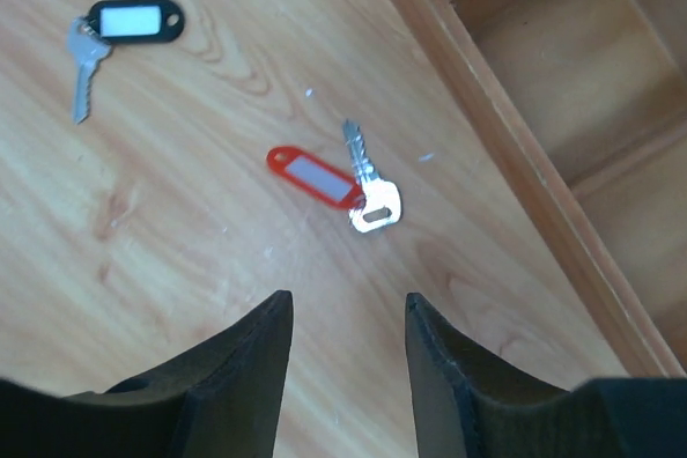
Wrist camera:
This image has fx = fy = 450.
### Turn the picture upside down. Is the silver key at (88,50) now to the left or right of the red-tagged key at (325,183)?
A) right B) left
A

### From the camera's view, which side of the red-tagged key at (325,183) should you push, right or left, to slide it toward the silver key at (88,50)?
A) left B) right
B

